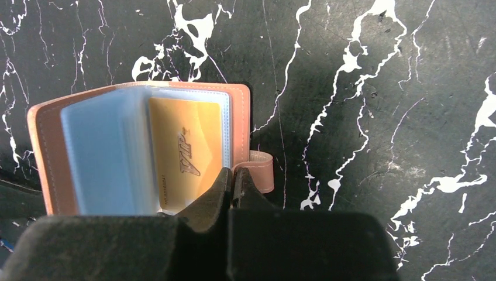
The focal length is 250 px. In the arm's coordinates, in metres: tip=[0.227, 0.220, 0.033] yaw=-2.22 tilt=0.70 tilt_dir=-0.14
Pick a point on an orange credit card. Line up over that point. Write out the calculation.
Orange credit card: at (185, 120)
Where the gripper would land: (244, 164)
Error right in the image ≈ -0.038 m
Error up in the image ≈ 0.027 m
Image right, in the arm's axes = (cos(yaw), sin(yaw)) = (cos(-2.22), sin(-2.22)) = (-0.605, -0.797)
Image up, in the arm's axes = (-sin(yaw), cos(yaw)) = (0.797, -0.605)
Move = error right * image right + error up * image up = -0.038 * (-0.605, -0.797) + 0.027 * (0.797, -0.605) = (0.045, 0.014) m
New position = tip + move = (0.227, 0.220) + (0.045, 0.014) = (0.272, 0.234) m
Distance to move = sqrt(0.045^2 + 0.014^2) = 0.047 m
Lined up already (within 0.02 m)? 0.047 >= 0.02, so no
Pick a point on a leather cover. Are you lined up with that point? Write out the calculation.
Leather cover: at (44, 114)
Where the gripper would land: (244, 164)
Error right in the image ≈ -0.077 m
Error up in the image ≈ 0.038 m
Image right, in the arm's axes = (cos(yaw), sin(yaw)) = (cos(-2.22), sin(-2.22)) = (-0.605, -0.797)
Image up, in the arm's axes = (-sin(yaw), cos(yaw)) = (0.797, -0.605)
Move = error right * image right + error up * image up = -0.077 * (-0.605, -0.797) + 0.038 * (0.797, -0.605) = (0.077, 0.038) m
New position = tip + move = (0.227, 0.220) + (0.077, 0.038) = (0.304, 0.258) m
Distance to move = sqrt(0.077^2 + 0.038^2) = 0.086 m
Lined up (within 0.02 m)? 0.086 >= 0.02, so no
